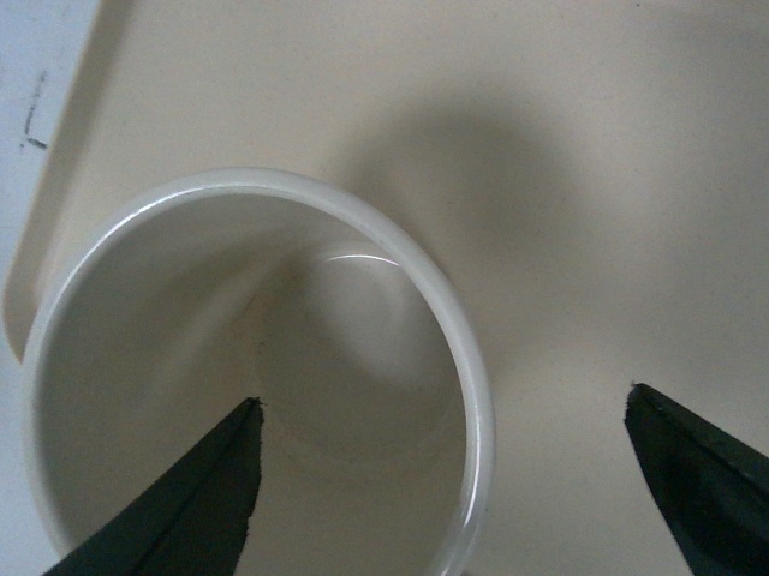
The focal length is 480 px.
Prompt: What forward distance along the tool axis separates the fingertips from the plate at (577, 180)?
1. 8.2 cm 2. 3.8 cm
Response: 1

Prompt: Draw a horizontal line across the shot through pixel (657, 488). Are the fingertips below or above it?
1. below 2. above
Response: 2

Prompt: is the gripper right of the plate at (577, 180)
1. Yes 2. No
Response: 2

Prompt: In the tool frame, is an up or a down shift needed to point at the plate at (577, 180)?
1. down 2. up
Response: 2

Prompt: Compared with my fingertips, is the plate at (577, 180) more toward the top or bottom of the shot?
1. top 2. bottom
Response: 1

